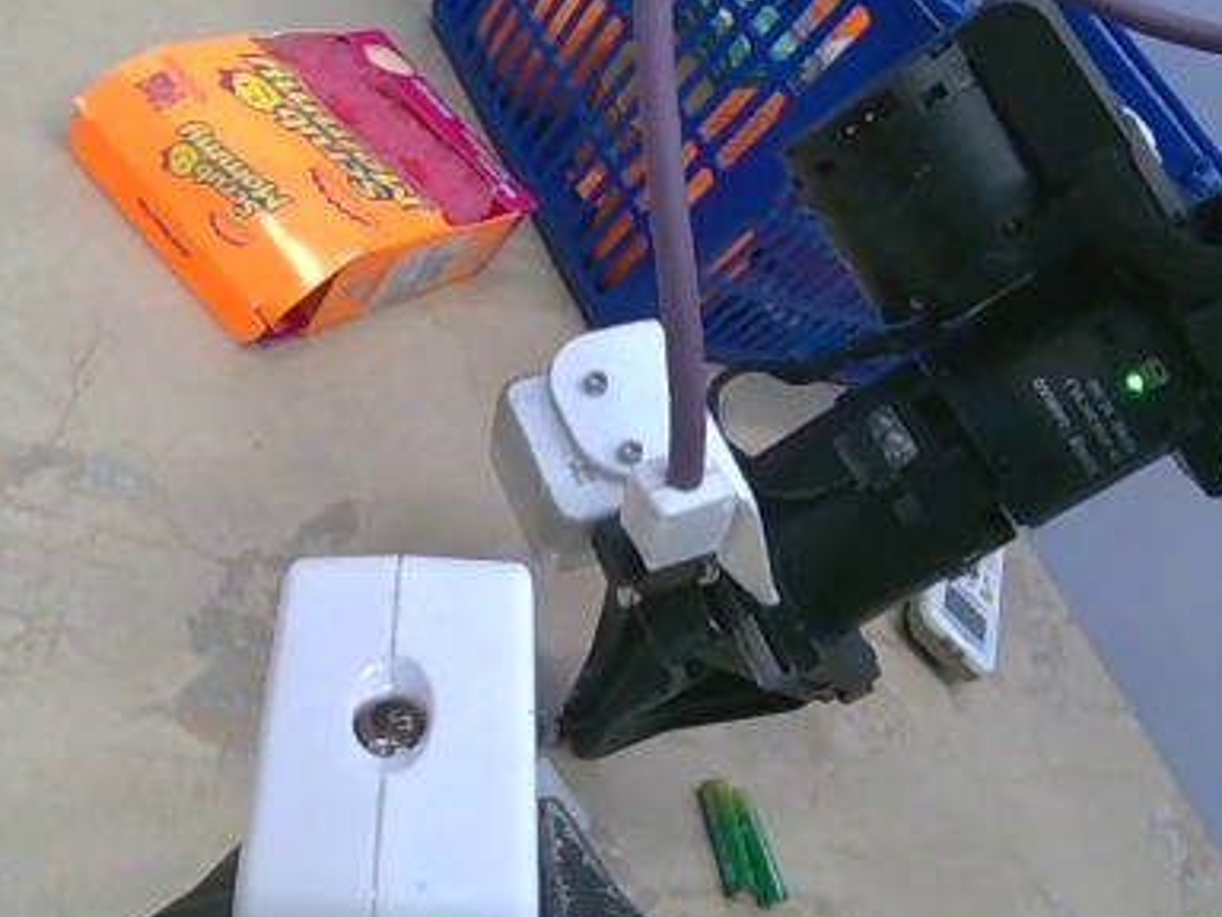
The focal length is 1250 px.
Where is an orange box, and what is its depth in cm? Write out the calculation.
Pixel: (297, 230)
Endpoints: (187, 45), (405, 294)
Span in pixels = √((405 − 187)² + (294 − 45)²) = 331 px
Physical span ≈ 11.5 cm
Distance = focal length × physical span / span in pixels = 1250 × 11.5 / 331 = 43.4 cm
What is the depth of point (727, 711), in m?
0.40
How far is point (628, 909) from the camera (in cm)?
10.4
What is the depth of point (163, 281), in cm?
42.4
